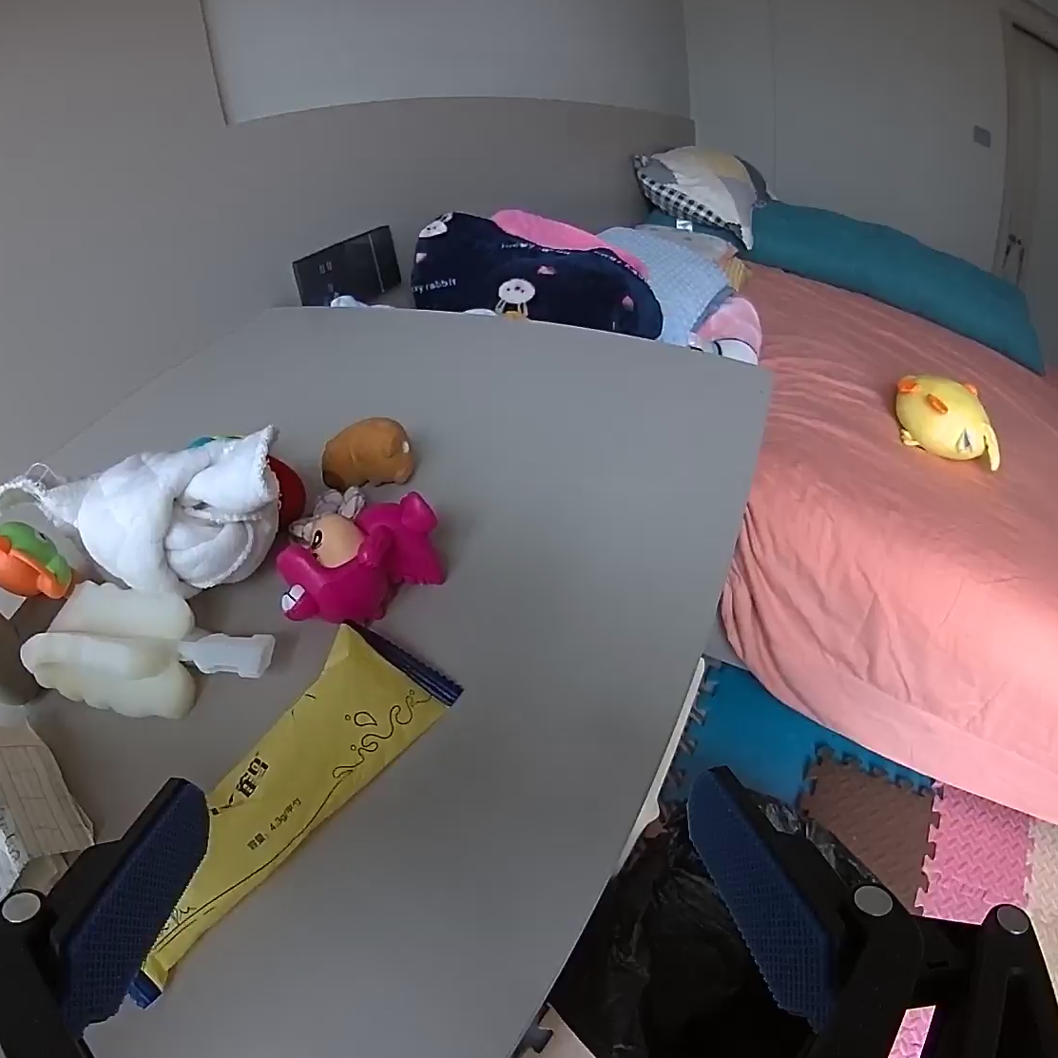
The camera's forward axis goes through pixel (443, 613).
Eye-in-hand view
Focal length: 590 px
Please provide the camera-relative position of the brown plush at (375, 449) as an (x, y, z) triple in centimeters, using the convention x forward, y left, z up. (26.6, 3.4, 7.9)
